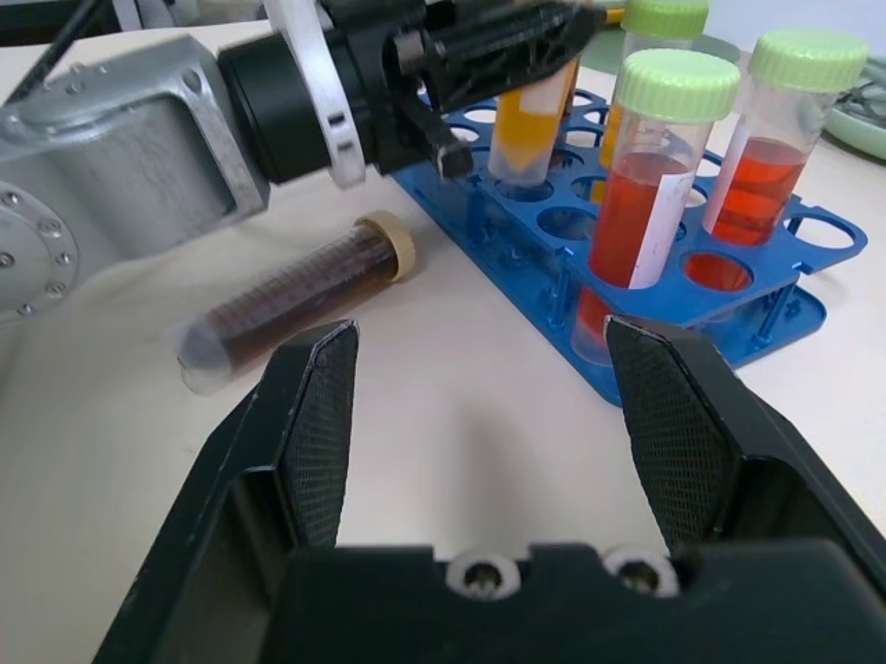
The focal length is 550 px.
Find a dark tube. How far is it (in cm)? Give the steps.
Location: (294, 296)
Edges: (179, 369), (407, 232)
Size in the image = sqrt((407 - 179)^2 + (369 - 232)^2) = 266 px
Physical size: about 11.7 cm
Depth = focal length * physical size / size in the image = 550 * 11.7 / 266 = 24.2 cm
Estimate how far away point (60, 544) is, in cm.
17.1
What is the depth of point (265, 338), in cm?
22.1
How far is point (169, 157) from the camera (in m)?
0.159
